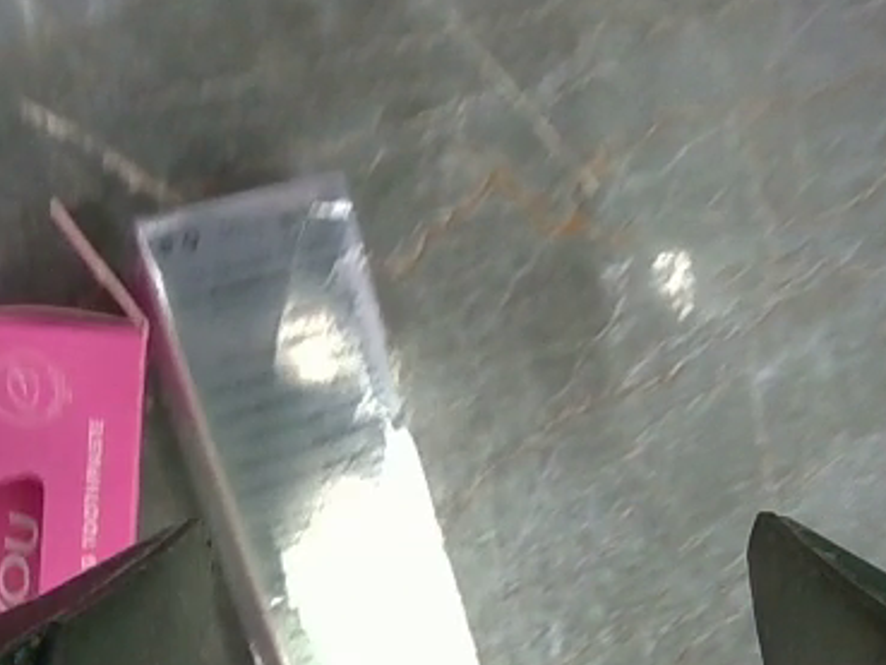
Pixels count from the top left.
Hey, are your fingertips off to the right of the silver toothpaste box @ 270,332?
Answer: yep
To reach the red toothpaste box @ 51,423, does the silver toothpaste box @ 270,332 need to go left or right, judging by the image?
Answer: left
